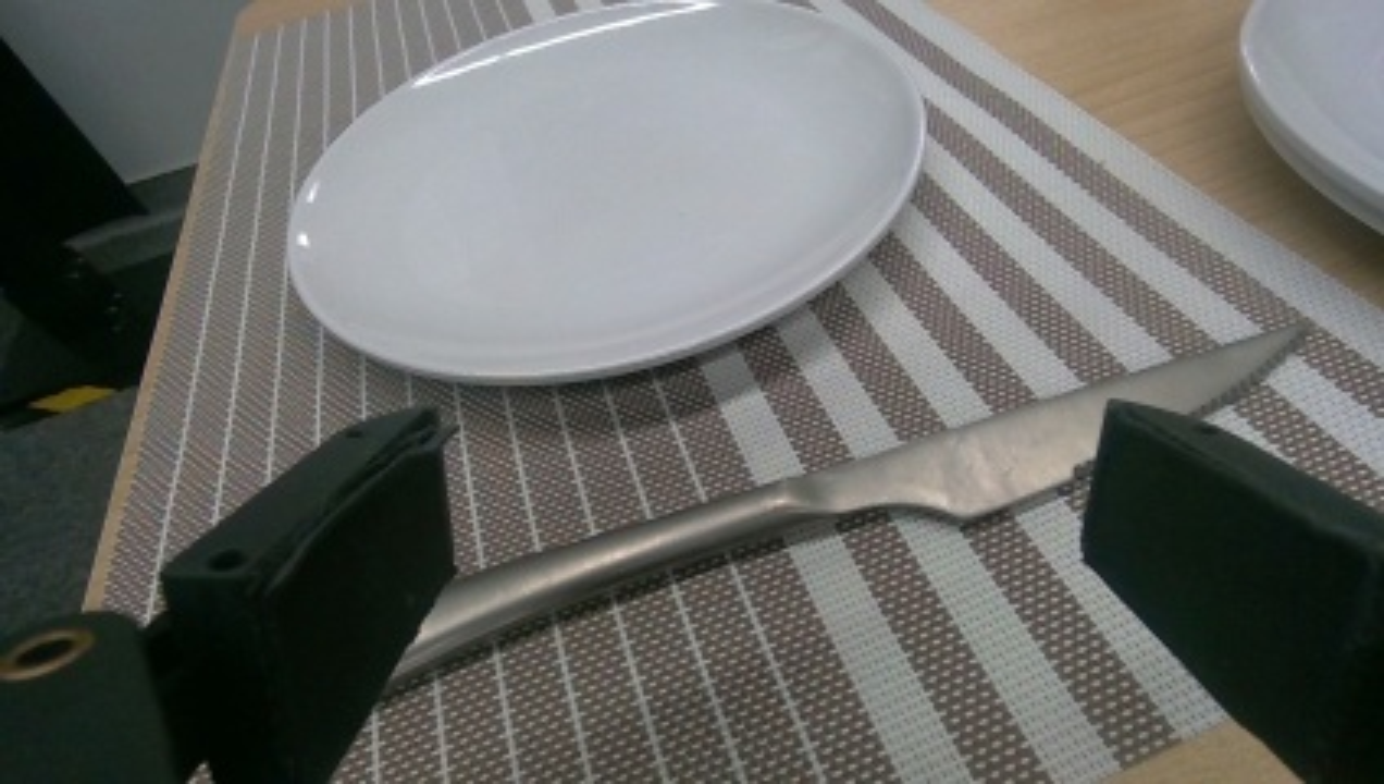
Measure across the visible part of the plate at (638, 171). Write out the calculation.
Actual size ≈ 19.0 cm
Edges: (287, 255), (921, 128)
Apparent size = √((921 − 287)² + (255 − 128)²) = 647 px
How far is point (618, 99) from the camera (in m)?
0.266
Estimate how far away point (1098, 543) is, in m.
0.093
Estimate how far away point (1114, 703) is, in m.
0.121
